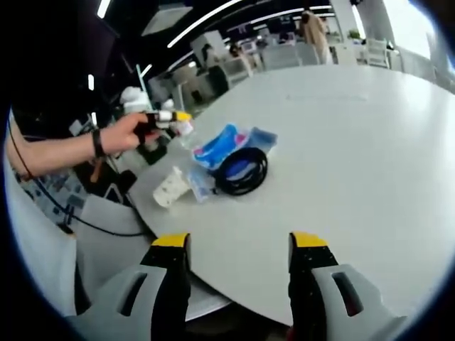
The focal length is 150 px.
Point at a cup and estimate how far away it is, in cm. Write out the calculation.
Location: (174, 186)
Edge pixels: (163, 181), (179, 197)
Size in the image = √((179 - 163)² + (197 - 181)²) = 23 px
Actual size ≈ 4.8 cm
Depth = focal length × actual size / size in the image = 150 × 4.8 / 23 = 31.3 cm
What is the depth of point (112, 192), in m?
1.11
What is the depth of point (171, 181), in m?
0.29
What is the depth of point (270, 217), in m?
0.22
